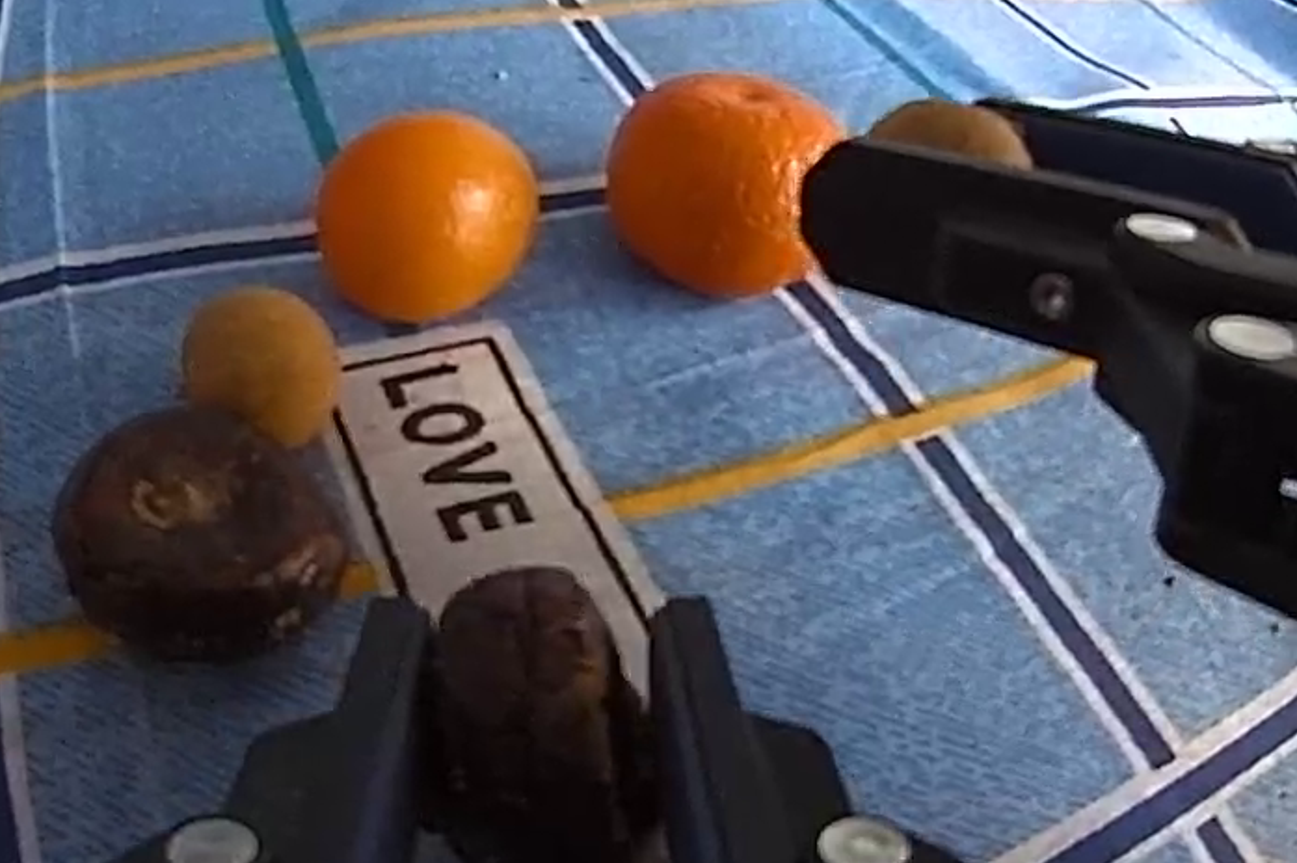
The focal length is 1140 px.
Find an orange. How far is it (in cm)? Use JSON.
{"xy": [711, 153], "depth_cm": 19.7}
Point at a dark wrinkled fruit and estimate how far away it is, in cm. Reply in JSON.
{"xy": [534, 731], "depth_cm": 10.5}
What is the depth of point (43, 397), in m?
0.176
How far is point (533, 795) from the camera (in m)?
0.104
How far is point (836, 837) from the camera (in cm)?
7.9
